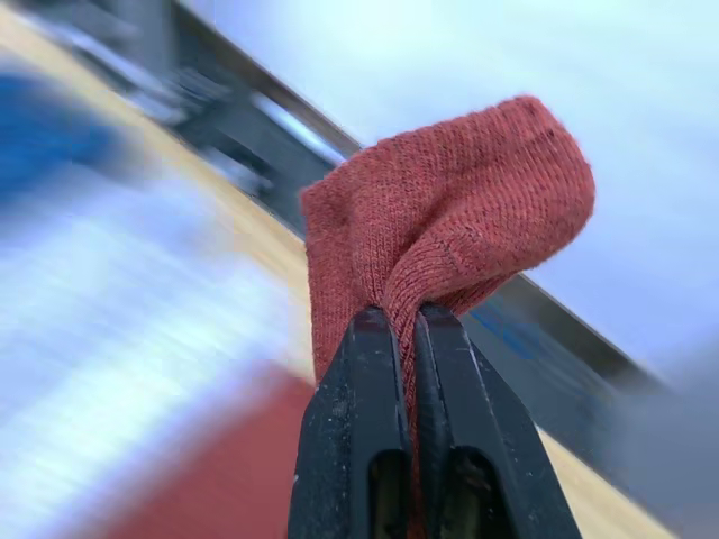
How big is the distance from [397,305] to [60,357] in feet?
0.71

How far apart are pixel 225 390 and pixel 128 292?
8.3 cm

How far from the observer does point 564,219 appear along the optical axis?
9.7 cm

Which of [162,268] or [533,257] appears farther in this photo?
[162,268]

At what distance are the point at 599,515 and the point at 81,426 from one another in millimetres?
293

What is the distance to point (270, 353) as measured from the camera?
25.6cm

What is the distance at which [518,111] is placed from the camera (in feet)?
0.33

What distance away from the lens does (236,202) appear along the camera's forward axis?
315 millimetres

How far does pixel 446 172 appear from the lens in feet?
0.34

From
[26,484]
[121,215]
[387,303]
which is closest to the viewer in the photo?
[387,303]

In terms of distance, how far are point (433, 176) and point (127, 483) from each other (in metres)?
0.20

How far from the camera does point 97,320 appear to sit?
0.24 m

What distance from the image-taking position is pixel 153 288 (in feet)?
0.85

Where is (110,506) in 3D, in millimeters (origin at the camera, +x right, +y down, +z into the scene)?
(-115, 110, 201)

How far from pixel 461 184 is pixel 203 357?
0.631 ft

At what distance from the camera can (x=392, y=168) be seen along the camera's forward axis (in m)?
0.11

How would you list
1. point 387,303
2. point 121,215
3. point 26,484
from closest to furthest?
point 387,303
point 26,484
point 121,215

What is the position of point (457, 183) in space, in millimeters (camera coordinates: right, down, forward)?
(23, -20, 103)

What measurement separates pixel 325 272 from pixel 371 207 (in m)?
0.02

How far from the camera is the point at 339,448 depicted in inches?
2.38

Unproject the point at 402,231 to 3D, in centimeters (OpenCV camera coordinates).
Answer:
(1.0, -0.8, 10.3)

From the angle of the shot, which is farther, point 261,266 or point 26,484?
point 261,266

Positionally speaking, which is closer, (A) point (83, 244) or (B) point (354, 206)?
(B) point (354, 206)
